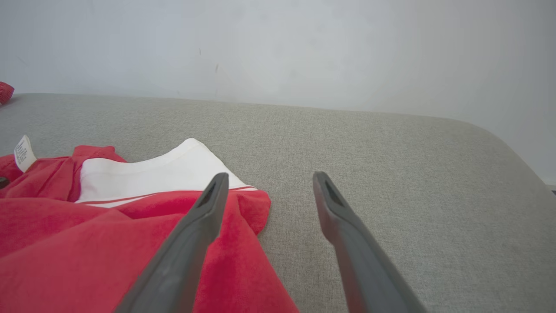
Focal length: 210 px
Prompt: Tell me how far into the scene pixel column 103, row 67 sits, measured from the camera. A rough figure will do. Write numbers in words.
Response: fifty-two centimetres

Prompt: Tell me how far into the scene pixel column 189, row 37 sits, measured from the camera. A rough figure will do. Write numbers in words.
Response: forty-five centimetres

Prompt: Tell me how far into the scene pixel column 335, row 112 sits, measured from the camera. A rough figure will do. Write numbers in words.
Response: thirty-five centimetres

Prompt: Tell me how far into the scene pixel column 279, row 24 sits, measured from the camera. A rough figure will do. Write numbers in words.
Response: forty-two centimetres

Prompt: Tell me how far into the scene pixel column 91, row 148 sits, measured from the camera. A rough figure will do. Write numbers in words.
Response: twenty-three centimetres

